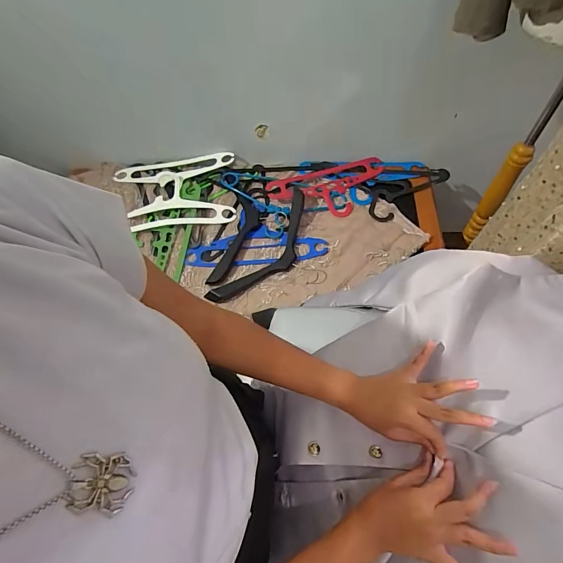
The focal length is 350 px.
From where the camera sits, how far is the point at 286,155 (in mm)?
1166

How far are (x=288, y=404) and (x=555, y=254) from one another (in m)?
0.415

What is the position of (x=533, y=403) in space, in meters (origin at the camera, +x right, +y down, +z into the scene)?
(0.278, 0.134, 0.390)

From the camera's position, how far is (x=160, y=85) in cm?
78.7

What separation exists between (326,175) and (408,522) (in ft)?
3.102

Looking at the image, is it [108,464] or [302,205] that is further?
[302,205]

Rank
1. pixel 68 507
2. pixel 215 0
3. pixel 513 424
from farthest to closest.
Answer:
1. pixel 215 0
2. pixel 513 424
3. pixel 68 507

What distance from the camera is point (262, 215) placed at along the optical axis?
3.386 ft

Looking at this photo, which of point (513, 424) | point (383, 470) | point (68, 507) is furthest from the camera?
point (383, 470)

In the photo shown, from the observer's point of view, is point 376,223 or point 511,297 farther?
point 376,223

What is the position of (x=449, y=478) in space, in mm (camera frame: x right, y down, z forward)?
(179, 211, 378)

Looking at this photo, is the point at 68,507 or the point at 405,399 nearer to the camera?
the point at 68,507

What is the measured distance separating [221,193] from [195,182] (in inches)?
3.80

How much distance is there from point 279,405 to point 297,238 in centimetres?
58.6

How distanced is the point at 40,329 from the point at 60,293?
21 millimetres

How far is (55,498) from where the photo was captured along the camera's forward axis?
0.170 meters

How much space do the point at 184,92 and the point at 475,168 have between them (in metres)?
0.862

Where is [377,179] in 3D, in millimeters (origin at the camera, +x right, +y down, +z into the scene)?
(297, -317, 1096)

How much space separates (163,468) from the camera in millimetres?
205

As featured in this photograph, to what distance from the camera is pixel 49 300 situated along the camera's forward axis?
0.184 m

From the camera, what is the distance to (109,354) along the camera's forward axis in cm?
19.8

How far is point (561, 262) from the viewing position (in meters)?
0.480

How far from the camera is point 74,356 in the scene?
0.187 meters
